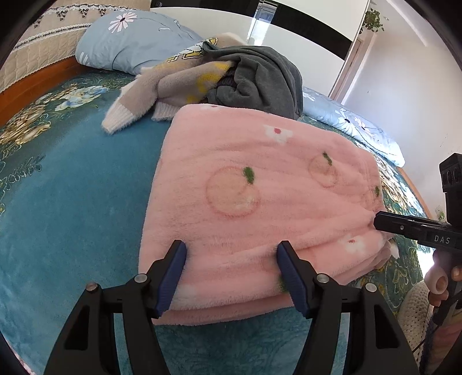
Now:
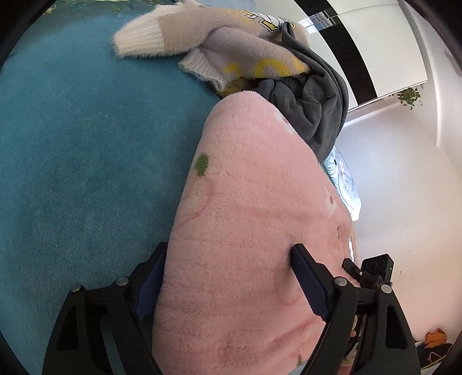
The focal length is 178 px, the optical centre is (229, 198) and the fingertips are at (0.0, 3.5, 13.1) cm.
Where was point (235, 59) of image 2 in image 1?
[186, 92]
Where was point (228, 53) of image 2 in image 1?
[178, 92]
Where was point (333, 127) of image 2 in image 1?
[279, 86]
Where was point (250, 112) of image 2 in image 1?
[179, 119]
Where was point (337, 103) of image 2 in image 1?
[268, 68]
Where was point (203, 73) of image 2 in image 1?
[169, 115]
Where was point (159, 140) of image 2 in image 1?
[149, 164]
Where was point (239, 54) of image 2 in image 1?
[182, 88]
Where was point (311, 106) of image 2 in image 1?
[240, 85]
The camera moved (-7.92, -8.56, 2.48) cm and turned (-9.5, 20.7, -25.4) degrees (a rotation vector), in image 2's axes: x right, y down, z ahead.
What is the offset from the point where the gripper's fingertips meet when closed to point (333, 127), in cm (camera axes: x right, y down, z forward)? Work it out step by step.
Match in image 1: (279, 86)
Lens distortion: large, but it has little effect on this depth
Without the rotation = (279, 86) rotated by (9.5, -20.7, 25.4) degrees = (268, 73)
Disparity in x = 268 - 333 = -65 px
Pixels from centre = 268 - 229 = 39 px
Depth = (focal length * move right - pixels from centre * move ahead) / disparity = (178 * (-7.92) - 39 * 2.48) / (-65) = (-1409.76 - 96.72) / (-65) = -1506.48 / (-65) = 23.2 cm
Right of the camera ≈ 16.6 cm
Down from the camera ≈ -11.4 cm
Offset = (right, down, depth) - fingertips = (16.6, -11.4, 23.2) - (0.0, 3.5, 13.1) = (16.6, -14.9, 10.1) cm
If I closed now, would that point be between the fingertips? no
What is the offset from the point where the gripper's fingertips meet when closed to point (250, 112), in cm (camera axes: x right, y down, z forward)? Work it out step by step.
Match in image 1: (179, 119)
Lens distortion: large, but it has little effect on this depth
Without the rotation = (179, 119) rotated by (9.5, -20.7, 25.4) degrees = (151, 30)
Disparity in x = 151 - 250 = -99 px
Pixels from centre = 151 - 229 = -78 px
Depth = (focal length * move right - pixels from centre * move ahead) / disparity = (178 * (-7.92) - (-78) * 2.48) / (-99) = (-1409.76 - (-193.44)) / (-99) = -1216.32 / (-99) = 12.3 cm
Right of the camera ≈ 1.5 cm
Down from the camera ≈ -6.5 cm
Offset = (right, down, depth) - fingertips = (1.5, -6.5, 12.3) - (0.0, 3.5, 13.1) = (1.5, -10.0, -0.8) cm
If I closed now, would that point be between the fingertips? no
